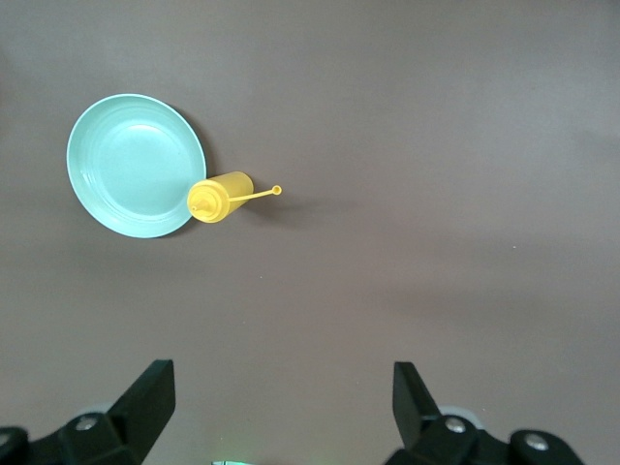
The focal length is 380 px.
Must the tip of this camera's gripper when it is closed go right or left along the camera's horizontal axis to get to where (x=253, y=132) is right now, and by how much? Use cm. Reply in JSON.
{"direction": "left", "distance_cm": 7.2}

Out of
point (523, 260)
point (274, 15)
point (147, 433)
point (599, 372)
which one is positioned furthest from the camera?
point (599, 372)

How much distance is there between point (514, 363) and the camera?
59.3 centimetres

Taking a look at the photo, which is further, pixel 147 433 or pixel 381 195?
pixel 381 195

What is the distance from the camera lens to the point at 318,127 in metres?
0.52

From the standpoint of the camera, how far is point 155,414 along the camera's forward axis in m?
0.13

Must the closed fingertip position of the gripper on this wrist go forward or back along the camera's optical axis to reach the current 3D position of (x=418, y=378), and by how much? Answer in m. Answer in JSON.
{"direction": "back", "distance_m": 0.033}

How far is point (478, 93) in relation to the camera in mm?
499

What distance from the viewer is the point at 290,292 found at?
58.0 centimetres

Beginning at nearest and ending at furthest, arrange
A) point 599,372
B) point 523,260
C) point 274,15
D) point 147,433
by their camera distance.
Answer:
point 147,433
point 274,15
point 523,260
point 599,372

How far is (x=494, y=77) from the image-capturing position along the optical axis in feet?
1.62

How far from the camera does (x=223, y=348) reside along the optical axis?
2.003 feet

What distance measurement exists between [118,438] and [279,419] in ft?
1.95

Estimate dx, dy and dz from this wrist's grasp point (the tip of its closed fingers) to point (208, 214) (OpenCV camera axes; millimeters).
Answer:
(-100, -81, 237)

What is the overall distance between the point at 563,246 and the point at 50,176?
2.508 feet

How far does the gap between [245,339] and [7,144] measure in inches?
18.06

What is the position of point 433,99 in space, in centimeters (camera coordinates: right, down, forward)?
(16.3, -18.2, 50.3)

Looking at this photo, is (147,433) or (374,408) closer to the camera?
(147,433)

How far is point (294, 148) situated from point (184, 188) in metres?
0.17

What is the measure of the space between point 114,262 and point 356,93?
0.44m

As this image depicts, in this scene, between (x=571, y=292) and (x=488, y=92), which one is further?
(x=571, y=292)

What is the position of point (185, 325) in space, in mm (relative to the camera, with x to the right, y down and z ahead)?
(-205, 147, 604)

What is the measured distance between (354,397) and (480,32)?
57.2 centimetres

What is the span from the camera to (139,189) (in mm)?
546

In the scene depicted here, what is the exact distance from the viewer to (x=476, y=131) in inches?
20.09

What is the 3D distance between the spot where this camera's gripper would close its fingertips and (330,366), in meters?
0.47

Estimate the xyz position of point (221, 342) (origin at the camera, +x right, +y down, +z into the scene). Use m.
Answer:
(-0.148, 0.176, 0.608)
